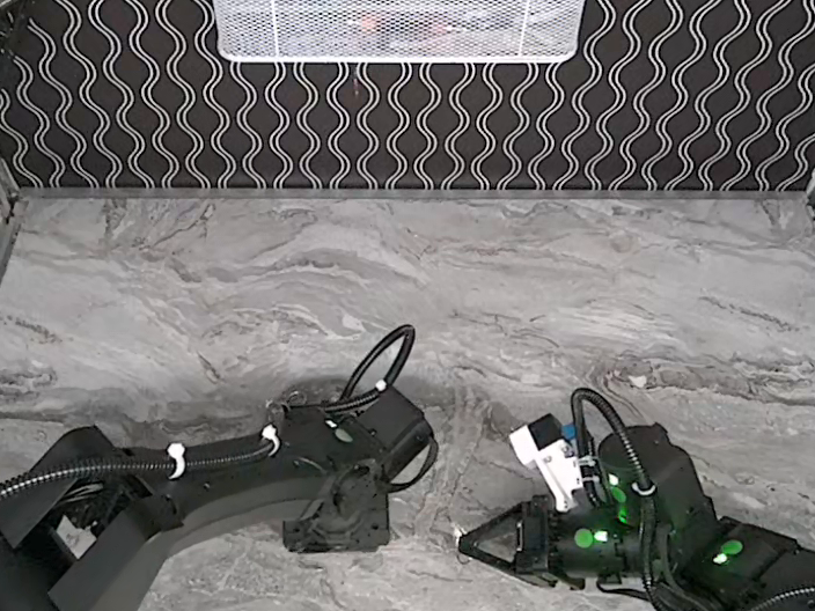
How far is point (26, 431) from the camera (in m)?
0.99
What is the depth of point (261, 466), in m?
0.59
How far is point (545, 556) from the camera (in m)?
0.71
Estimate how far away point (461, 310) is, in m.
1.10
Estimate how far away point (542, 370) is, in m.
1.04
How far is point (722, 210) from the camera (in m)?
1.21
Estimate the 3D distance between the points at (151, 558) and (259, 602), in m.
0.43
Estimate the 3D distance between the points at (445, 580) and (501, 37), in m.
0.57
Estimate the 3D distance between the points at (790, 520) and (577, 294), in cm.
35.7
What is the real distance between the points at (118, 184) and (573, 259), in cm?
65.9
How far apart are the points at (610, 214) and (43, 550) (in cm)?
91.2
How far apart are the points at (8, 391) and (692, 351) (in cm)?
82.9
